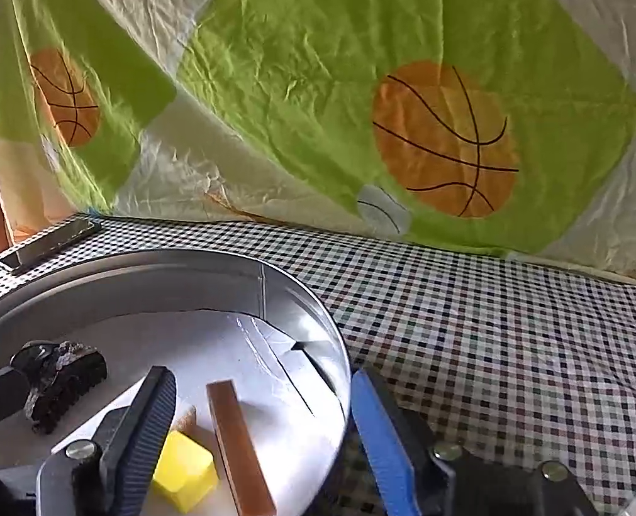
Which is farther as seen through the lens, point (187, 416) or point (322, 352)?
point (322, 352)

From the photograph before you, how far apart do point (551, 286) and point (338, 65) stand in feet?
1.056

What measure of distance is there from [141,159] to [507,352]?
487 millimetres

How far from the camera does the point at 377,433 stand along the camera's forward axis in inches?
3.71

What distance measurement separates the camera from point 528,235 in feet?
1.264

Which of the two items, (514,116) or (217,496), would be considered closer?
(217,496)

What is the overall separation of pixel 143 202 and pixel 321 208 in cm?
25.1

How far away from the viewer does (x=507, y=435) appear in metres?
0.209

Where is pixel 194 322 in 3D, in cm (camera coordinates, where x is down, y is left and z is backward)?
(5.2, 9.9, -29.7)

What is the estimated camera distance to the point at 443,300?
0.349 meters

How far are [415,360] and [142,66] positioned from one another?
0.460m

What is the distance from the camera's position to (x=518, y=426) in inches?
8.47

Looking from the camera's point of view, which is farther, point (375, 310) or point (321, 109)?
point (321, 109)

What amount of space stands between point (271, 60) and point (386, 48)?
0.393 feet

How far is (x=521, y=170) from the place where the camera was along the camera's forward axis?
1.148 ft

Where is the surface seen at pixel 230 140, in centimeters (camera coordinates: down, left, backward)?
(-14.2, 10.2, -44.1)

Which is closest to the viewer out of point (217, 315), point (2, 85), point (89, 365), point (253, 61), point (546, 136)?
point (89, 365)

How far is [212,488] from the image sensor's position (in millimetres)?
170

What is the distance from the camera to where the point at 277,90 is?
0.383 m

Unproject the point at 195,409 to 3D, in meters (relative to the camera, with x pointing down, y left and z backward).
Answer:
(0.087, 0.069, -0.202)

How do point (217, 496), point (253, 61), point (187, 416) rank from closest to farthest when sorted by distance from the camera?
point (217, 496), point (187, 416), point (253, 61)

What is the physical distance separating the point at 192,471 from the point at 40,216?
0.656 metres

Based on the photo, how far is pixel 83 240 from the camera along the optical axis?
18.65 inches
